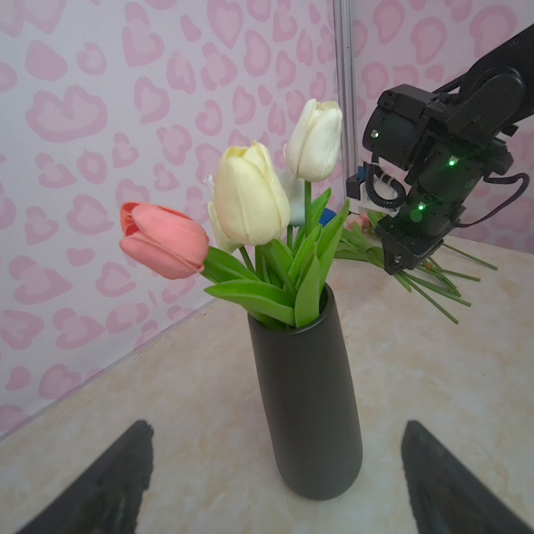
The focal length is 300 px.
Operator: Please give the horizontal and the vertical move that line up the jaws with the pink tulip near (164, 240). Give it in millimeters.
Robot: left by 50 mm; up by 34 mm
Operator: How far must the arm move sideways so the gripper is aligned with the dark vase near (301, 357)? Give it in millimeters.
Robot: right by 22 mm
Operator: find the forward offset of the dark vase from the fingertips along the gripper's pointing direction
Give it in millimeters.
Robot: 107 mm
Operator: how far forward along the tool axis is the pink tulip near (164, 240) relative to the finger tips
Give it in millimeters.
Robot: 72 mm
